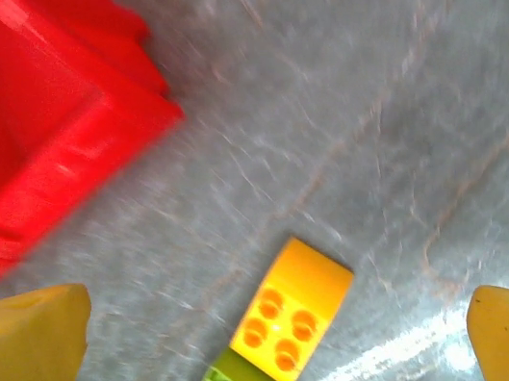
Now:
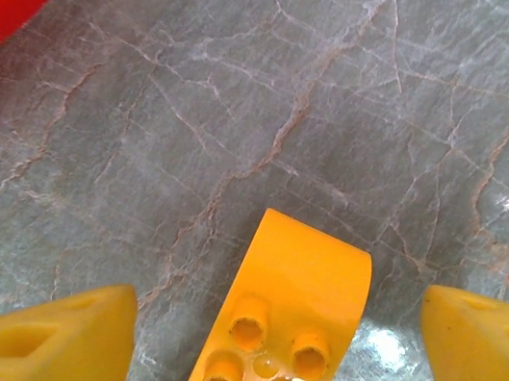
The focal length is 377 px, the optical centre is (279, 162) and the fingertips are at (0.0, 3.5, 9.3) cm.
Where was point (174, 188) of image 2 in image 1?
[239, 218]
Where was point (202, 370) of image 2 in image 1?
[244, 326]
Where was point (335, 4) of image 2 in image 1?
[340, 116]
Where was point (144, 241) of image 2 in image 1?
[221, 248]
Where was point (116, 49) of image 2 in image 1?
[212, 135]
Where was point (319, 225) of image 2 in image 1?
[324, 252]
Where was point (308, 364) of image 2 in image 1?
[302, 332]
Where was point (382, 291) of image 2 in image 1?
[361, 298]
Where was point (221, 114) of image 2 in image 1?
[269, 178]
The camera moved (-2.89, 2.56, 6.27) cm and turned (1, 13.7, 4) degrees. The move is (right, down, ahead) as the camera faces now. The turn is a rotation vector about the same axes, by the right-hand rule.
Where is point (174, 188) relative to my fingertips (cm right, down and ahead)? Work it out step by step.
In image 1: (239, 218)
Lens distortion: small
With the camera's turn undone = (239, 218) rotated by (-1, -13.7, -4) degrees = (148, 234)
Parallax in y = 234 - 188 = 46 px
Pixels from centre = 234 - 162 = 72 px
Depth = (focal length * move down - pixels from centre * move ahead) / parallax = (377 * 2.56 - 72 * 6.27) / 46 = (965.12 - 451.44) / 46 = 513.68 / 46 = 11.2 cm
Right of the camera = (x - centre x) * depth / focal length = (174 - 279) * 11.2 / 377 = -3.1 cm
Down from the camera = (y - centre y) * depth / focal length = (188 - 162) * 11.2 / 377 = 0.8 cm
Offset = (right, down, depth) - fingertips = (-3.1, 0.8, 11.2) - (0.0, 3.5, 9.3) = (-3.1, -2.7, 1.9) cm
If I closed now, would that point be between the fingertips? no
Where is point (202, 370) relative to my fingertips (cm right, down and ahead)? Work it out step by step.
In image 1: (244, 326)
Lens distortion: small
With the camera's turn undone = (244, 326) rotated by (-1, -13.7, -4) degrees = (161, 348)
Parallax in x = 161 - 202 = -41 px
Pixels from centre = 161 - 279 = -118 px
Depth = (focal length * move right - pixels from centre * move ahead) / parallax = (377 * (-2.89) - (-118) * 6.27) / (-41) = (-1089.53 - (-739.86)) / (-41) = -349.67 / (-41) = 8.5 cm
Right of the camera = (x - centre x) * depth / focal length = (202 - 279) * 8.5 / 377 = -1.7 cm
Down from the camera = (y - centre y) * depth / focal length = (370 - 162) * 8.5 / 377 = 4.7 cm
Offset = (right, down, depth) - fingertips = (-1.7, 4.7, 8.5) - (0.0, 3.5, 9.3) = (-1.7, 1.2, -0.8) cm
If I closed now, would that point be between the fingertips? yes
